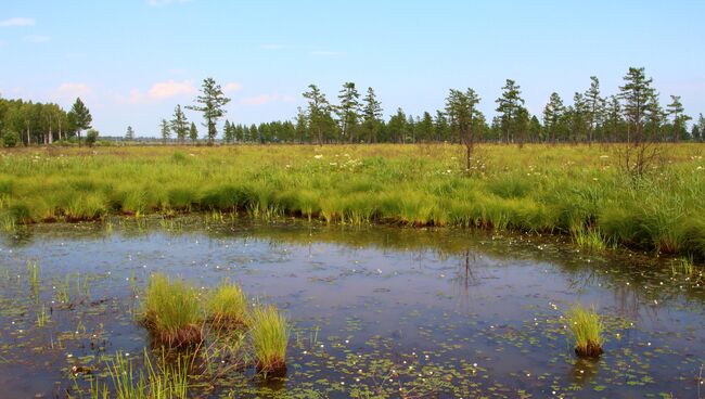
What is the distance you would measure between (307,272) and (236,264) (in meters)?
1.47

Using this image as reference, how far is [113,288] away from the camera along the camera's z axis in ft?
27.3

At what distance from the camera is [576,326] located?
606 centimetres

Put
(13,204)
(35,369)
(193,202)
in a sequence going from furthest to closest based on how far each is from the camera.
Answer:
1. (193,202)
2. (13,204)
3. (35,369)

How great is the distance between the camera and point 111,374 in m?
5.32

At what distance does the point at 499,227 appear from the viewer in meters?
13.6

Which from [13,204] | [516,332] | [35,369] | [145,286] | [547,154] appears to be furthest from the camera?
[547,154]

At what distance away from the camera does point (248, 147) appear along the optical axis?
4438cm

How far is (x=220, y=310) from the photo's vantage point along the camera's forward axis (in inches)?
271

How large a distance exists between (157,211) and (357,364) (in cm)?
1262

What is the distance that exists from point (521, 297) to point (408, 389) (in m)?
3.62

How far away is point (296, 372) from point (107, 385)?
180cm

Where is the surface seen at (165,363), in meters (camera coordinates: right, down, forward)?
(-1.97, 1.73, 5.73)

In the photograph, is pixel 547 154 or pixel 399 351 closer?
pixel 399 351

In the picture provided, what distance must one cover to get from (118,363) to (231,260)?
470 cm

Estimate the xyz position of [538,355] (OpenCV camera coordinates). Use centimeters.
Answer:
(205, 171, 600)

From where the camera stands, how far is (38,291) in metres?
8.09

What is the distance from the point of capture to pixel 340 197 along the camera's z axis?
1580cm

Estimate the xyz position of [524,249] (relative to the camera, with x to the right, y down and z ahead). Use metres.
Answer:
(3.60, 1.06, 11.43)

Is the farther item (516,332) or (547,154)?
(547,154)

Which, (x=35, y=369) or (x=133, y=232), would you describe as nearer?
(x=35, y=369)

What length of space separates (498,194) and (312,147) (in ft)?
94.9

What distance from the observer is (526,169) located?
18828mm
